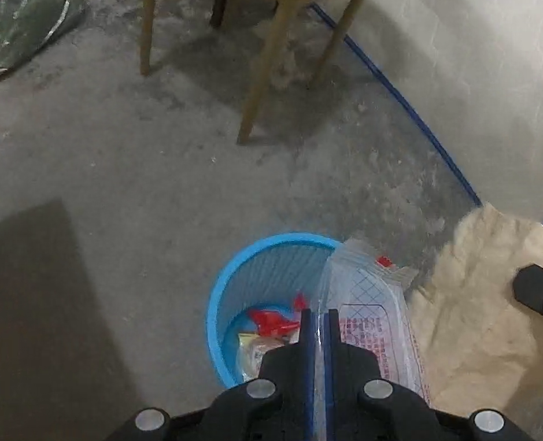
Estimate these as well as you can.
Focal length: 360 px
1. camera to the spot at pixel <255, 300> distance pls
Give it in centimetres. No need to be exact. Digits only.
59
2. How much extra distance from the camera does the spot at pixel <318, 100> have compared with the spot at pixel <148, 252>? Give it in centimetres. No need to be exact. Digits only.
33
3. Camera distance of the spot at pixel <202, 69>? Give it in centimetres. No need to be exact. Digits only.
89
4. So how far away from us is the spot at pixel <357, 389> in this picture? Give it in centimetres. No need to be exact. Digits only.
8
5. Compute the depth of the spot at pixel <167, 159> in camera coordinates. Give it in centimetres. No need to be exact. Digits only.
73
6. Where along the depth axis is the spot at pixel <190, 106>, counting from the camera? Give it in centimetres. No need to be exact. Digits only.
82
